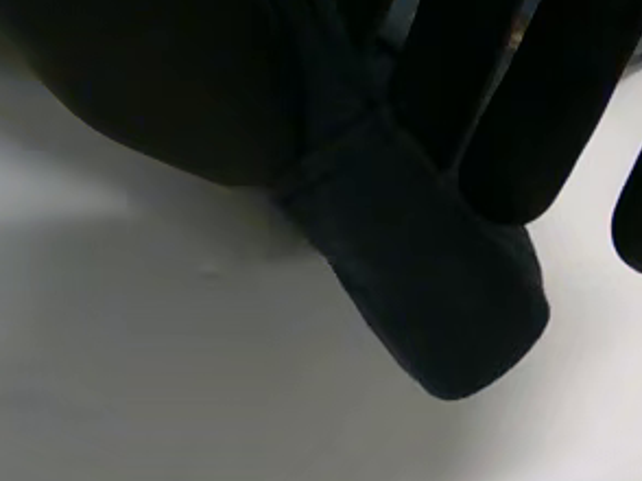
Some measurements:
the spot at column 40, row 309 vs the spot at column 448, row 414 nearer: spot at column 40, row 309
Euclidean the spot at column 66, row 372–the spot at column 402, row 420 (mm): 66
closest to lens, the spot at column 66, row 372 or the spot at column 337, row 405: spot at column 66, row 372
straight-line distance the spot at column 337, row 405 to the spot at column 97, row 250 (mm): 52
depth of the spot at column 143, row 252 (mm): 158
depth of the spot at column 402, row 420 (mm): 170
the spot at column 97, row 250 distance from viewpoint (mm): 153
